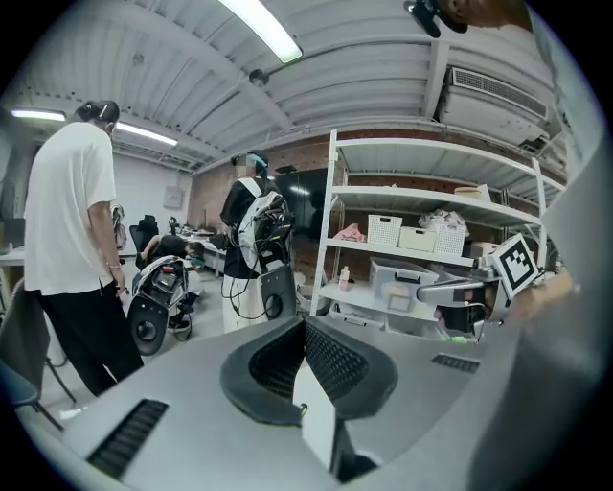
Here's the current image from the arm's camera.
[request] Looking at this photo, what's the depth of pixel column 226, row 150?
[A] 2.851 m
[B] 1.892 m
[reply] A
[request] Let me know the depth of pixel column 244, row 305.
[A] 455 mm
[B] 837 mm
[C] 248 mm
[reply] B
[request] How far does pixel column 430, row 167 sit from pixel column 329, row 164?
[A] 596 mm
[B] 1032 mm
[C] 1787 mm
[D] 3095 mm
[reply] B
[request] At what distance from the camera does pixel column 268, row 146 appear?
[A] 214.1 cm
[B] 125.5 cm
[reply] A
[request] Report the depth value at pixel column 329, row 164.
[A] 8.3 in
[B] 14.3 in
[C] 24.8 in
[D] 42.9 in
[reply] D
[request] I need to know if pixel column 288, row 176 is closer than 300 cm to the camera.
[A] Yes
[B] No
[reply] A
